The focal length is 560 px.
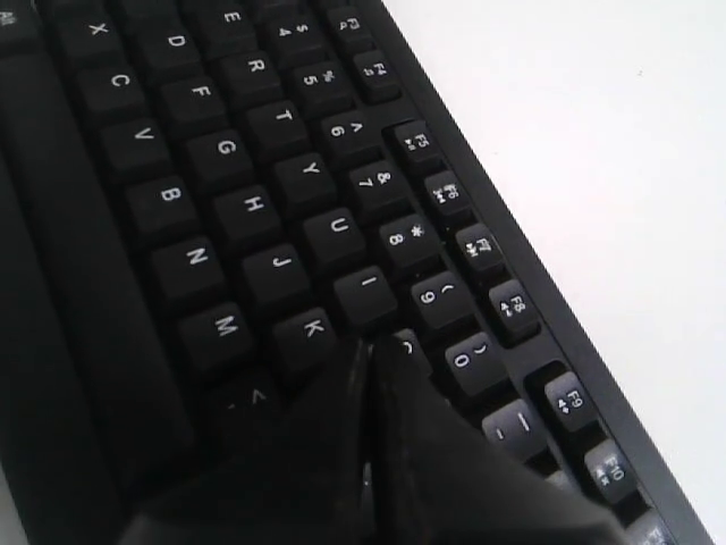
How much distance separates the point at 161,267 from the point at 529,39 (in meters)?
0.189

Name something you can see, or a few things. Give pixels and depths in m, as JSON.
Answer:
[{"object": "keyboard", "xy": [227, 148], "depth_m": 0.156}]

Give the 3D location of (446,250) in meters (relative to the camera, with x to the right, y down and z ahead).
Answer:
(0.024, 0.000, 0.162)

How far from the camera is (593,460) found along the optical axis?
0.481ft

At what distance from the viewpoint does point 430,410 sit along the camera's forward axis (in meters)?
0.084

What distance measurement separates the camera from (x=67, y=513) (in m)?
0.117

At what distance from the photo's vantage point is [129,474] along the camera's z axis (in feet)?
0.394

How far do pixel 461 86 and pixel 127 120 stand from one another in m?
0.128

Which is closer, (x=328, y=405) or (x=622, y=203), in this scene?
(x=328, y=405)

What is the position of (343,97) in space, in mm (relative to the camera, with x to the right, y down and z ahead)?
(-6, -47, 173)

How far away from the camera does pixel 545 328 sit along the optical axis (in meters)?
0.161

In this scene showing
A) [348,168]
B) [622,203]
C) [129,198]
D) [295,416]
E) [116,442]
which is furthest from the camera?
[622,203]

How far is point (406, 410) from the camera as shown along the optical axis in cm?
8.4

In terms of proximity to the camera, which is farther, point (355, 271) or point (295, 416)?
point (355, 271)

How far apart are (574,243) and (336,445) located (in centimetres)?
16.0

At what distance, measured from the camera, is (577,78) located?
245mm

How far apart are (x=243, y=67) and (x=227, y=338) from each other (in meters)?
0.083

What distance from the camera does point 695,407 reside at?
7.64 inches
